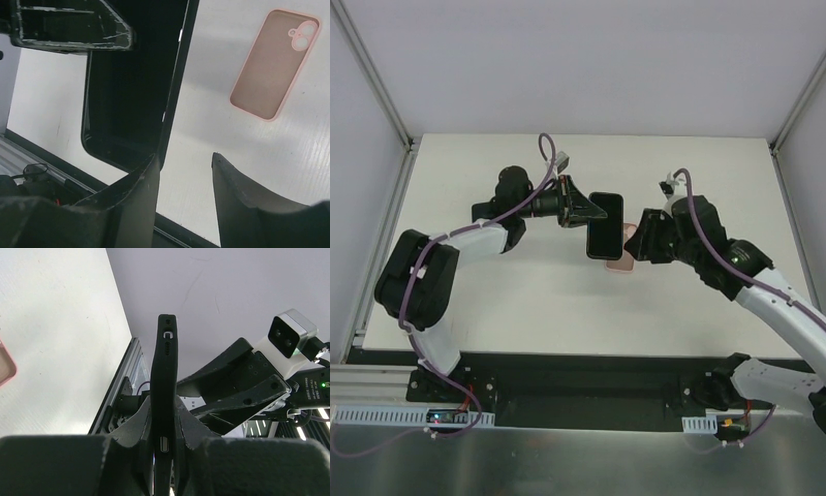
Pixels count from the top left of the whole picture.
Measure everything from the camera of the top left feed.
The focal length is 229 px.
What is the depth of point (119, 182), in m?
0.10
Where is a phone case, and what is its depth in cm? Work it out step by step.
Position in the image: (275, 64)
Opposite edges: (249, 112), (297, 14)
Apparent size = √((297 − 249)² + (112 − 14)²) = 109 px
Actual size ≈ 14.7 cm
Depth = focal length × actual size / apparent size = 229 × 14.7 / 109 = 30.9 cm
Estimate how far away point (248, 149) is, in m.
0.34
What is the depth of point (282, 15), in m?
0.32
